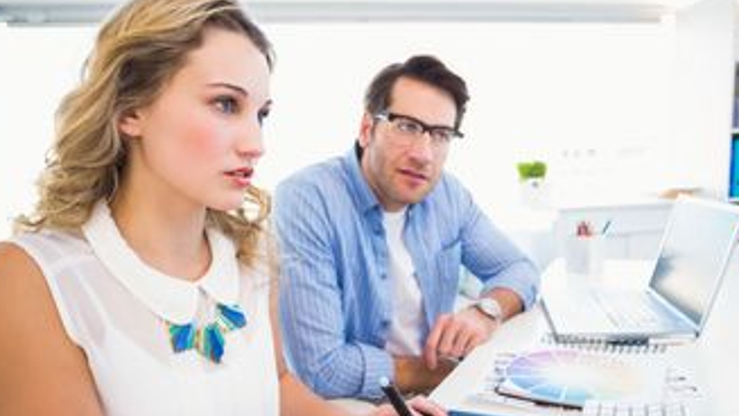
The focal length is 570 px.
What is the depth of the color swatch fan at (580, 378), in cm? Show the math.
Endpoints: (496, 369), (645, 384)
Physical size ~ 25.2 cm
Size in pixels = sqrt((645 - 496)**2 + (384 - 369)**2) = 150 px
Distance = focal length * physical size / size in pixels = 570 * 25.2 / 150 = 95.8 cm
